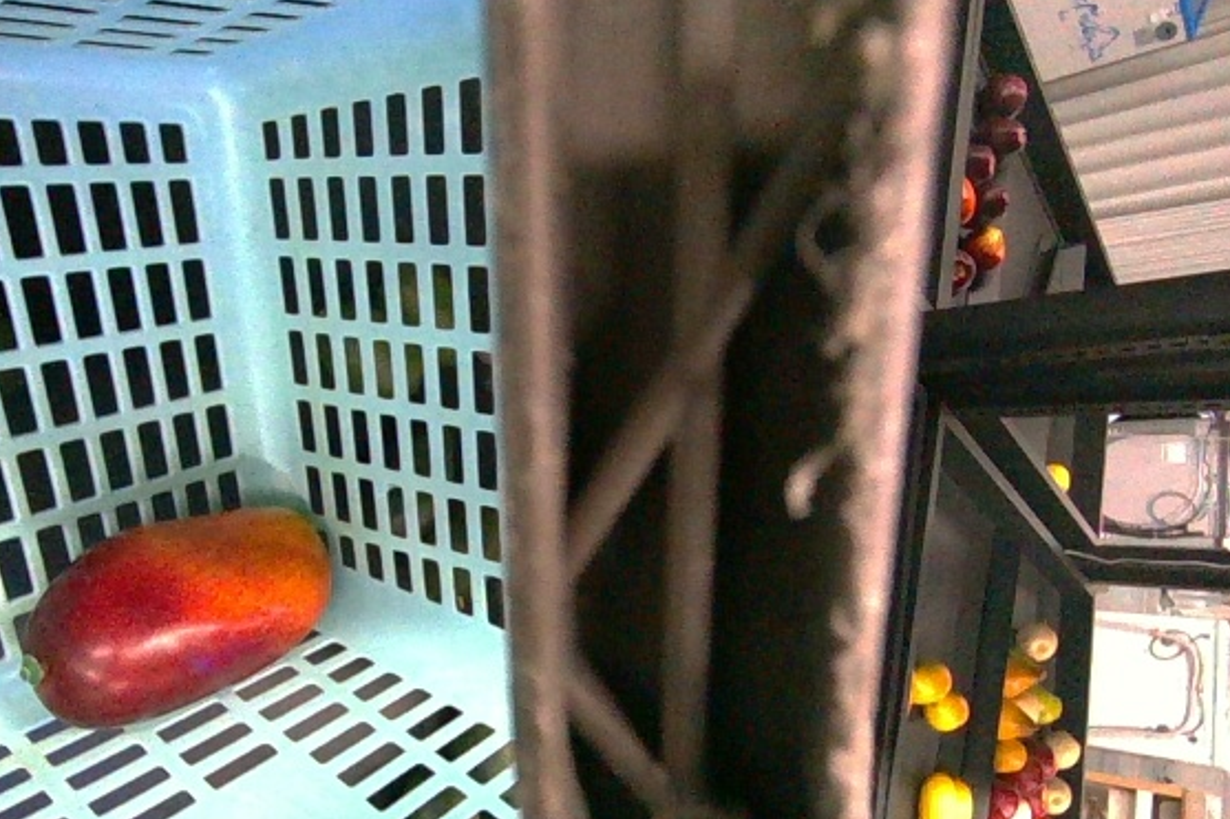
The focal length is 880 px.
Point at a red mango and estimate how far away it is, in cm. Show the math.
Position in the image: (175, 617)
Edges: (29, 673), (323, 545)
Size in pixels = √((323 - 29)² + (673 - 545)²) = 321 px
Real size ≈ 10.5 cm
Distance from the camera = focal length × real size / size in pixels = 880 × 10.5 / 321 = 28.8 cm
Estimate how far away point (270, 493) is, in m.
0.357
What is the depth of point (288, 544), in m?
0.326
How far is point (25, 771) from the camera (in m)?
0.276
